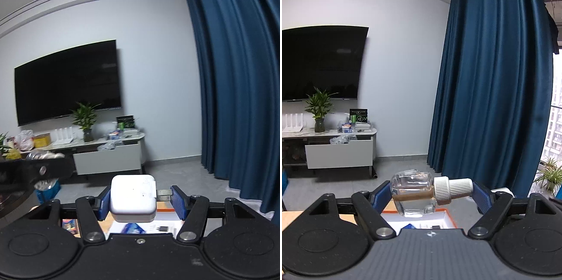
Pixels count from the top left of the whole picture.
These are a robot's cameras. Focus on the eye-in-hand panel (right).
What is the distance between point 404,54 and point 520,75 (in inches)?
48.81

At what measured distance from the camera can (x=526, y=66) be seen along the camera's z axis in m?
0.84

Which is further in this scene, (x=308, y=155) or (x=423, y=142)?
(x=423, y=142)

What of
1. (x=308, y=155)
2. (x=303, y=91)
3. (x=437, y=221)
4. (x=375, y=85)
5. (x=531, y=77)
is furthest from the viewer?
(x=375, y=85)

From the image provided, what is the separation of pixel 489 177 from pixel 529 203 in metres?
1.30

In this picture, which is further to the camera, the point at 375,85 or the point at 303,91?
the point at 375,85

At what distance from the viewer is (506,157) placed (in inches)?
41.19

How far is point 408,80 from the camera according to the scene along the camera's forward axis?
1717mm

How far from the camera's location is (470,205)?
1.21 m

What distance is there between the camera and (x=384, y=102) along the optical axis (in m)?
1.69

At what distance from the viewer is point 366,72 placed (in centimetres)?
152.0

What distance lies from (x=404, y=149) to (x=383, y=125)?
15.61 inches

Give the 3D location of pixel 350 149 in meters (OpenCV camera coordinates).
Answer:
(-0.585, 0.077, 1.235)

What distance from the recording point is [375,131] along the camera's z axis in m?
1.50

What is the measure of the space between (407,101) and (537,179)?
6.309 feet

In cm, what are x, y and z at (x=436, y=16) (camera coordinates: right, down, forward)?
(14.7, -154.0, 157.1)

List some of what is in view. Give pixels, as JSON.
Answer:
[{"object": "glass bottle", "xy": [412, 196]}]

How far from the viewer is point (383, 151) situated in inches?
73.44
